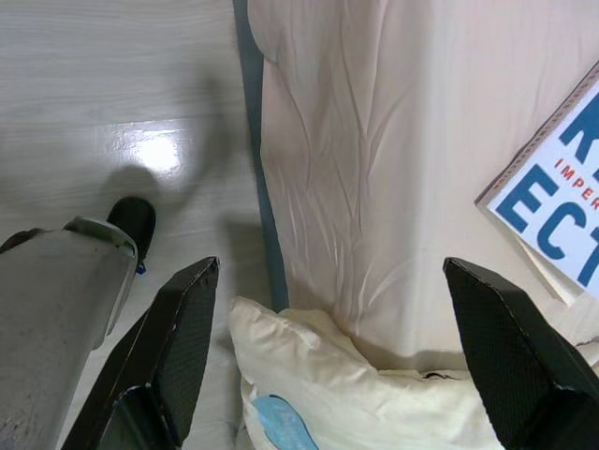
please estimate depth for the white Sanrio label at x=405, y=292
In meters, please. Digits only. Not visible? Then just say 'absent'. absent
Estimate depth: the cream cushion at x=355, y=394. In meters, please. Digits only. Not visible? Then just say 'absent'. 0.280
